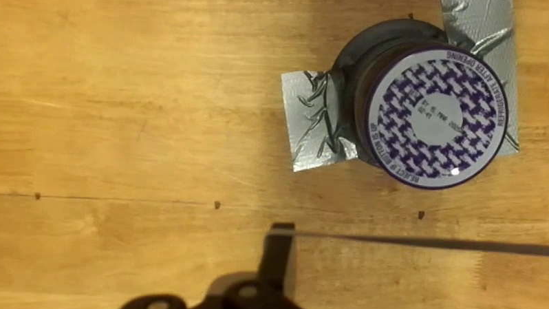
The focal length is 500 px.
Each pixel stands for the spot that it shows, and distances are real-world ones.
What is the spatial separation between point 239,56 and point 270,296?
0.870 feet

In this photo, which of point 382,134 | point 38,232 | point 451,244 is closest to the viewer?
point 382,134

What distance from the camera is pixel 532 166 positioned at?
34.7cm

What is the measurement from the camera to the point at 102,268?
39.9 centimetres

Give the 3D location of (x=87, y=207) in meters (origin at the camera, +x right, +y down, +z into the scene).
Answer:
(-0.137, 0.040, 0.392)

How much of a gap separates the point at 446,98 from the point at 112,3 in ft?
0.811

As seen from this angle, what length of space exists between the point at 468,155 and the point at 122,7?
0.257 m

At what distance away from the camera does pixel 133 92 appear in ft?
1.221

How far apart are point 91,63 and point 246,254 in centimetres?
17.5

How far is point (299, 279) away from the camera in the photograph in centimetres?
38.5

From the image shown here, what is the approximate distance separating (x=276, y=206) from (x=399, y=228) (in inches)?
3.68

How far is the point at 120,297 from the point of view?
0.401 metres

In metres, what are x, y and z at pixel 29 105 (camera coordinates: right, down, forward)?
(-0.171, -0.034, 0.383)

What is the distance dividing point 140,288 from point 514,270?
0.939 feet

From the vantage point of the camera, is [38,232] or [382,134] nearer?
[382,134]

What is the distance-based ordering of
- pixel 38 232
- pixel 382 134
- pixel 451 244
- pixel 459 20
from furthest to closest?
pixel 38 232
pixel 451 244
pixel 459 20
pixel 382 134

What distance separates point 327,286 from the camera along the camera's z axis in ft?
1.259

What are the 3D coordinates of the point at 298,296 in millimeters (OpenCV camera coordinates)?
(19, 110, 388)

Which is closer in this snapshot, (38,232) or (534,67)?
(534,67)

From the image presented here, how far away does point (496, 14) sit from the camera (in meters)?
0.330

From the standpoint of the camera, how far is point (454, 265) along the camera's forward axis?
1.210ft

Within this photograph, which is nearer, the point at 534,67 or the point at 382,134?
the point at 382,134

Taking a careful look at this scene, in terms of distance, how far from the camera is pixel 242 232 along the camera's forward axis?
1.254ft
